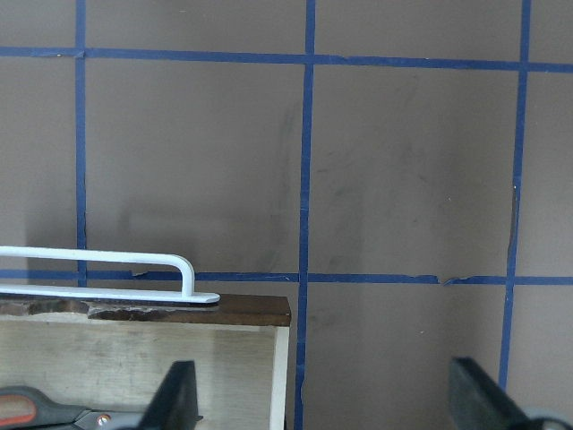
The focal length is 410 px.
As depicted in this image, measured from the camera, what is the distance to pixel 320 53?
44.7 centimetres

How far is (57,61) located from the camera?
17.19 inches

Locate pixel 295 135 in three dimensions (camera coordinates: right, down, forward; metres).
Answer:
(0.005, -0.084, 0.454)

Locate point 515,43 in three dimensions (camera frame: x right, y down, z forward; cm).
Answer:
(24.7, -18.6, 45.4)

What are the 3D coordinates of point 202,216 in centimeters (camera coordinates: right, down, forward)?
(-9.8, 0.4, 45.7)

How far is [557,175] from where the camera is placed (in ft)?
1.539

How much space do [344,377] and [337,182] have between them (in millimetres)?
226

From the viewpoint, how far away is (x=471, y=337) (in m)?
0.482

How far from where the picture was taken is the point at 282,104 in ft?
1.477

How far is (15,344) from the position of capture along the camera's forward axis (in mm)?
345

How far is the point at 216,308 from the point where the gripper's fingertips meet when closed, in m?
0.158

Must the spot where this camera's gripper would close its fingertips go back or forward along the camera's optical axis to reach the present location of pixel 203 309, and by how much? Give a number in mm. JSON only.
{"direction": "forward", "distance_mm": 137}

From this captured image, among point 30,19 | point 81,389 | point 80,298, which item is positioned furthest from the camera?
point 30,19

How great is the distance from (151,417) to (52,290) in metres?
0.245

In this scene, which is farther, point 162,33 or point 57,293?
point 162,33

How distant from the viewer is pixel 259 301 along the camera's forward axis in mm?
338

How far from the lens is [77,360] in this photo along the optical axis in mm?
347

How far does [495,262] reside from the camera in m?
0.475

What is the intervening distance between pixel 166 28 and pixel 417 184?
32.1 cm

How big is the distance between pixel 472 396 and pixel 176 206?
381 millimetres

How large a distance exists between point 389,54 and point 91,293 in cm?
37.3

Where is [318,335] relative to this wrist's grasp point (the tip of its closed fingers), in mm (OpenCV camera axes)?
(20, 81, 314)

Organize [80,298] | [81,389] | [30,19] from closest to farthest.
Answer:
[80,298] < [81,389] < [30,19]

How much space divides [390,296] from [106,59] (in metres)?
0.405

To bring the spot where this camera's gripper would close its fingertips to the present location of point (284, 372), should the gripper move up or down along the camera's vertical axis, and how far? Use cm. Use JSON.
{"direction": "down", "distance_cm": 6.0}

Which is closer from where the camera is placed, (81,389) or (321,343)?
(81,389)
